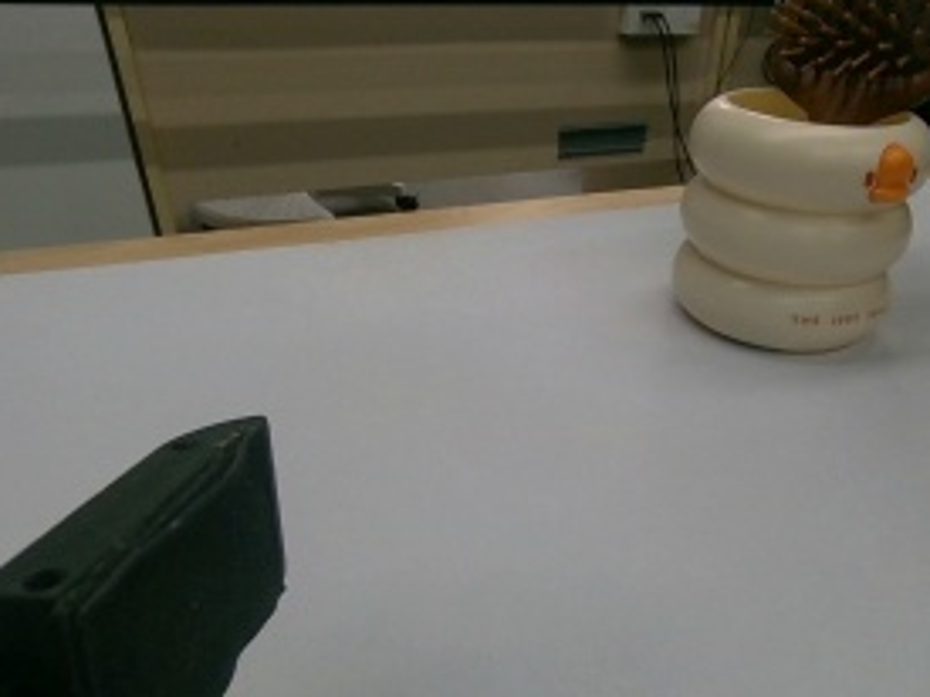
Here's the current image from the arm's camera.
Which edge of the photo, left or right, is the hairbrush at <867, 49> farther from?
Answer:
left
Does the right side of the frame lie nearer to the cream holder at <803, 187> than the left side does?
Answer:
yes
